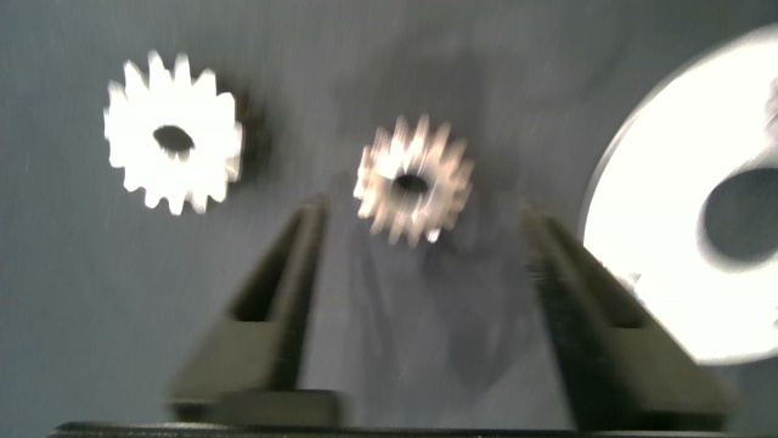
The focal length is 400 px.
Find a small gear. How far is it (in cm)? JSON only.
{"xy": [174, 132], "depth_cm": 14.8}
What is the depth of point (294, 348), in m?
0.081
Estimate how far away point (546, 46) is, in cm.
15.5
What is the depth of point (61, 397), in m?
0.217
